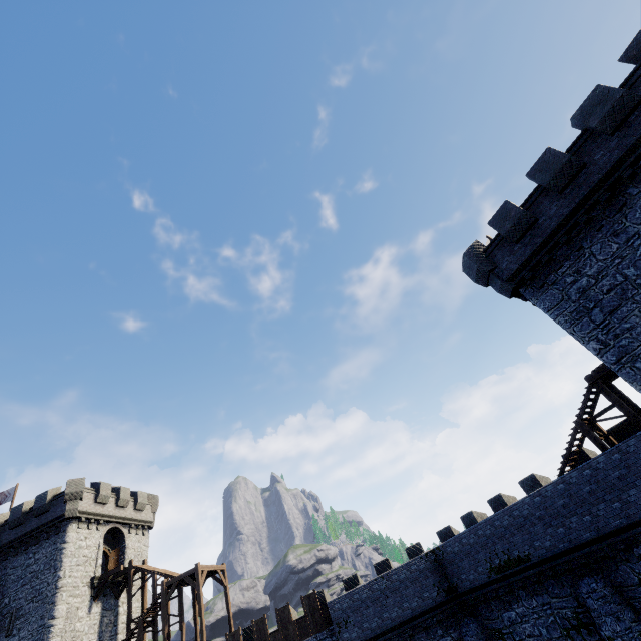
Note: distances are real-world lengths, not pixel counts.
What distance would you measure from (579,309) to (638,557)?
36.8 ft

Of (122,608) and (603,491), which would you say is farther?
(122,608)

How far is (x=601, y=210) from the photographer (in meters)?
13.3

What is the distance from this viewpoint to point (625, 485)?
46.6 feet

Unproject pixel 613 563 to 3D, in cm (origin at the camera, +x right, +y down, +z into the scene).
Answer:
(1333, 1105, 1458)

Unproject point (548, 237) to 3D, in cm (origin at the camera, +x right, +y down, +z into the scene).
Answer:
(1029, -373, 1448)

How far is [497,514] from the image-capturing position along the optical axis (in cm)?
1861

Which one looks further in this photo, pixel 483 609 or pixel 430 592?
pixel 430 592

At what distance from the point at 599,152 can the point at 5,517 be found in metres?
50.4

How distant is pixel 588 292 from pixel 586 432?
7.76m

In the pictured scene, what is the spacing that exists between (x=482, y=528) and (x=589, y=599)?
5287 millimetres

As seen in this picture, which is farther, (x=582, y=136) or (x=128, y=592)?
(x=128, y=592)

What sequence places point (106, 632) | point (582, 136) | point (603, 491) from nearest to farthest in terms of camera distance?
point (582, 136), point (603, 491), point (106, 632)

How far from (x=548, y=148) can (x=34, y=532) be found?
45.6m

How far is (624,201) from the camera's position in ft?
41.3

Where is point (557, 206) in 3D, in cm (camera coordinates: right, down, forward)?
(1055, -507, 1428)

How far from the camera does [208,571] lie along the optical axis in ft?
86.2

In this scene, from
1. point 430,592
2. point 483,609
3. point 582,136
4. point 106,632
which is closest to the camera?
point 582,136

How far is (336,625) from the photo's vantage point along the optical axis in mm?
21172

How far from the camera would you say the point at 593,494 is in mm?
15109

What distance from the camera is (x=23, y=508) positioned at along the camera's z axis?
2894cm

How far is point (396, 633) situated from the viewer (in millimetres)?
20141

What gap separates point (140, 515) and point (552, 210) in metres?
44.4
